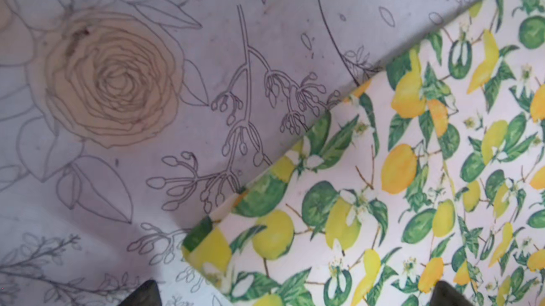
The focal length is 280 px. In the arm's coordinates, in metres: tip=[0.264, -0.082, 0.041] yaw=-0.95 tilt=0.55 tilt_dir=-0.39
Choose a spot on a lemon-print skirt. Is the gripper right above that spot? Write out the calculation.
Lemon-print skirt: at (474, 174)
Spot straight below the gripper: (271, 249)
Offset right in the image ≈ 0.135 m
Offset up in the image ≈ 0.009 m
Image right, in the arm's axes = (cos(yaw), sin(yaw)) = (cos(-0.95), sin(-0.95)) = (0.582, -0.813)
Image up, in the arm's axes = (-sin(yaw), cos(yaw)) = (0.813, 0.582)
Move = offset right * image right + offset up * image up = 0.135 * (0.582, -0.813) + 0.009 * (0.813, 0.582) = (0.086, -0.105) m
Goal = tip + move = (0.264, -0.082) + (0.086, -0.105) = (0.350, -0.187) m
Length of the move = sqrt(0.086^2 + (-0.105)^2) = 0.136 m
Lined up (within 0.02 m)? 0.136 >= 0.02, so no
